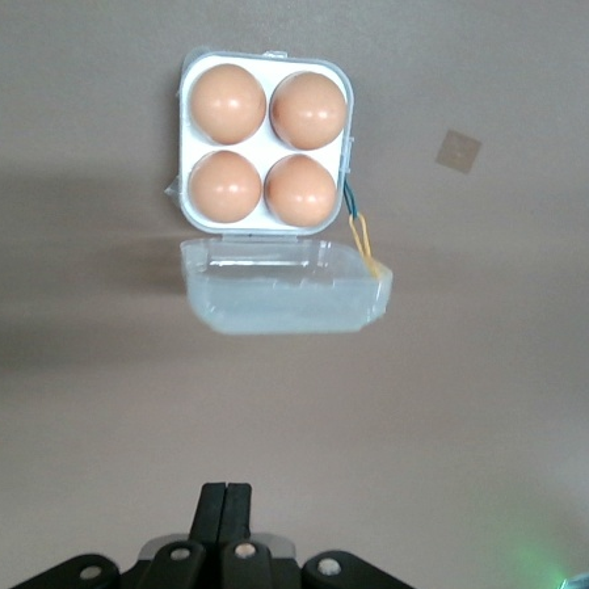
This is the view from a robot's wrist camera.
### 3.7 inches wide hole, the tan egg at [227, 102] pass or not
yep

